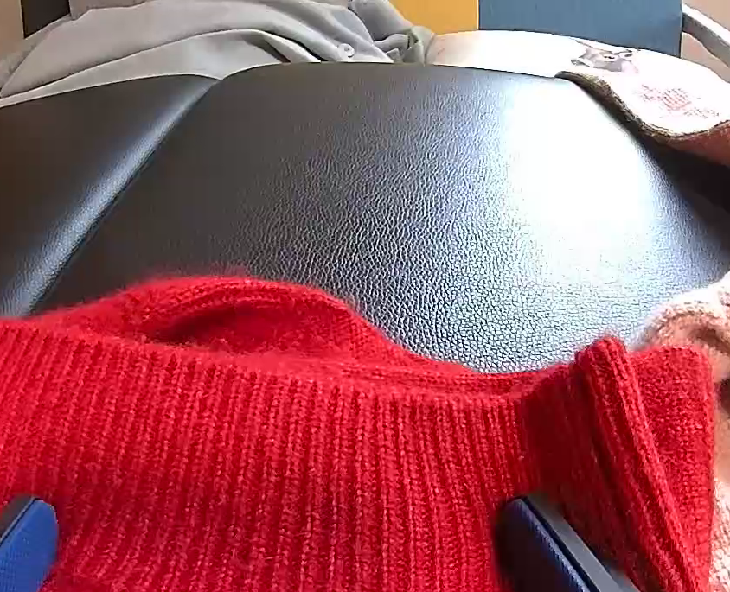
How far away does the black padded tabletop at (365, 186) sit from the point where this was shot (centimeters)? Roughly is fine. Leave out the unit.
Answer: 25
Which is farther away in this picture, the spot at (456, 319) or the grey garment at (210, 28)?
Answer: grey garment at (210, 28)
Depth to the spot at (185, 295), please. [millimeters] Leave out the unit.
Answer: 160
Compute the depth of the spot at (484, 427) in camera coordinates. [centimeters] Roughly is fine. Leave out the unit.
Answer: 13
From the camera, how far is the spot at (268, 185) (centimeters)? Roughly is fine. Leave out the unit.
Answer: 26
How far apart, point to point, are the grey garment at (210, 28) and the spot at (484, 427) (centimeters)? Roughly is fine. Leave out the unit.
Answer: 67
